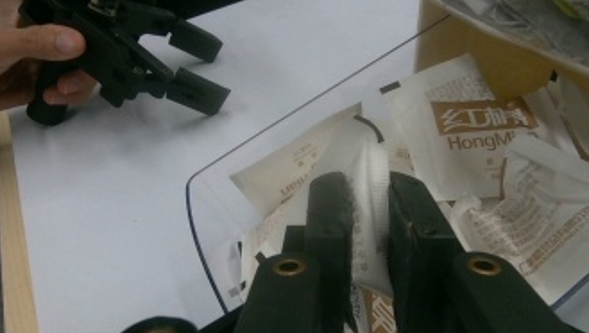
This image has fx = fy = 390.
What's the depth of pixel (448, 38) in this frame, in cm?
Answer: 18.1 centimeters
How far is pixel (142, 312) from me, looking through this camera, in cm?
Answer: 19.0 centimeters
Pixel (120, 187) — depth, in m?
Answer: 0.253 meters
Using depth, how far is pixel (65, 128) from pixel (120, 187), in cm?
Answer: 9.1 centimeters
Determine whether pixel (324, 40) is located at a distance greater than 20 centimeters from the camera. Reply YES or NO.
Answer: YES
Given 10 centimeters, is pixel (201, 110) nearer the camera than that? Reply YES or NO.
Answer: NO
